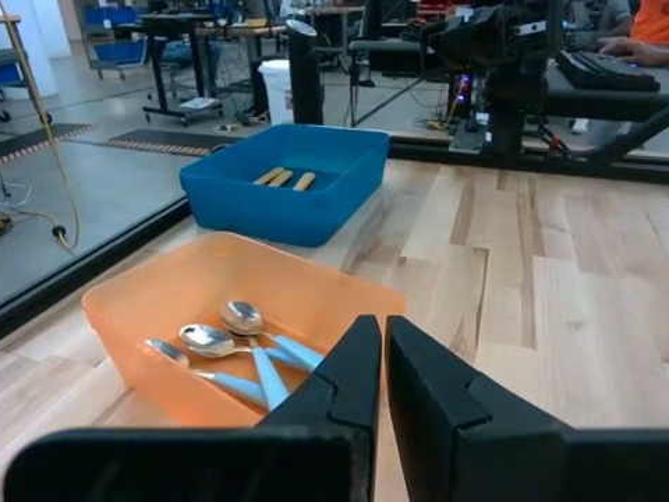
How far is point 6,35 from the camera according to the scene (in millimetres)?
4001

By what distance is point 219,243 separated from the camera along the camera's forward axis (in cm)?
37.1

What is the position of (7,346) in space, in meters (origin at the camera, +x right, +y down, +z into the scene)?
(-0.255, 0.075, 0.352)

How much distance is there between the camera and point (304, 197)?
0.454 meters

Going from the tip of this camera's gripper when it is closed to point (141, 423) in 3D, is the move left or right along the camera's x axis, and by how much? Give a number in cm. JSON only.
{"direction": "left", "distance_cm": 13.4}

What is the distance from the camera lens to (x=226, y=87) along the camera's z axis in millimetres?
4778

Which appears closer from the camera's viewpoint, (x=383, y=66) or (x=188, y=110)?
(x=383, y=66)

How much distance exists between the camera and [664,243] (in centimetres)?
48.5

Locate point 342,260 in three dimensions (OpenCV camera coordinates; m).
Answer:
(0.008, 0.009, 0.466)

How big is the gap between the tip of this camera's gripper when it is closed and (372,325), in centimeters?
1.2

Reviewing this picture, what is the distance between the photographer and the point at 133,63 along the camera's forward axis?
5.469 m

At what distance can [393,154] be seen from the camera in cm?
76.4

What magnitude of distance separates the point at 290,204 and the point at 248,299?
0.405ft

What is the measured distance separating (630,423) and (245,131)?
13.631 ft

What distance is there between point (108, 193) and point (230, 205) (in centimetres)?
280.7

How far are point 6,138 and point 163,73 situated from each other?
1667 millimetres

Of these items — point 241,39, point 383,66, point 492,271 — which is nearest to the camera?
point 492,271

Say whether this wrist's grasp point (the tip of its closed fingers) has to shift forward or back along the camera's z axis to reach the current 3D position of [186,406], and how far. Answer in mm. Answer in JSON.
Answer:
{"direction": "forward", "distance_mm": 166}

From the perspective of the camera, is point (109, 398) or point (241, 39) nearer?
point (109, 398)

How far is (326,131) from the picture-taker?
0.681 meters

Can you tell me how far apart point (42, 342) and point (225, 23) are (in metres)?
4.893

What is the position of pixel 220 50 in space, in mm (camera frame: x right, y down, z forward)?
(-1187, -2088, 4729)

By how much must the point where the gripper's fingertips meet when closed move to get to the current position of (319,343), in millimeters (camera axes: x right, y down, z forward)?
(-23, 52, 242)

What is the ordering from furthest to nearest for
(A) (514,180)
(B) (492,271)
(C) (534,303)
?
1. (A) (514,180)
2. (B) (492,271)
3. (C) (534,303)

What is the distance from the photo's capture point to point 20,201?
2.819m

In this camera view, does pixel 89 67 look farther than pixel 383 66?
Yes

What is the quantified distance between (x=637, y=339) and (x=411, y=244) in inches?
8.85
